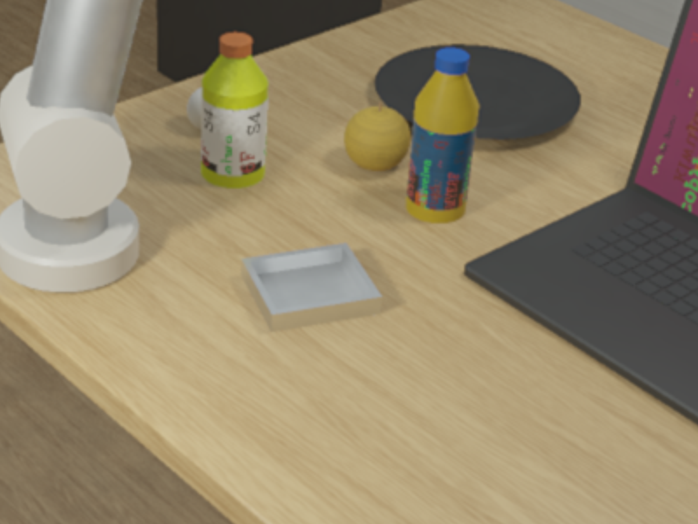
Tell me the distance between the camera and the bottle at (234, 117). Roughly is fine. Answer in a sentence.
From the lens, the bottle at (234, 117) is about 1.4 metres away.
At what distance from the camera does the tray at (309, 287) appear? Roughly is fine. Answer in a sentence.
As far as I can tell, the tray at (309, 287) is 1.3 metres from the camera.
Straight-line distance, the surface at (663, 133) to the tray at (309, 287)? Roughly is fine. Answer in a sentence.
The surface at (663, 133) and the tray at (309, 287) sit about 0.4 metres from each other.
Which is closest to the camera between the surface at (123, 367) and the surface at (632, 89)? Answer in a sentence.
Looking at the surface at (123, 367) and the surface at (632, 89), the camera sits closer to the surface at (123, 367).
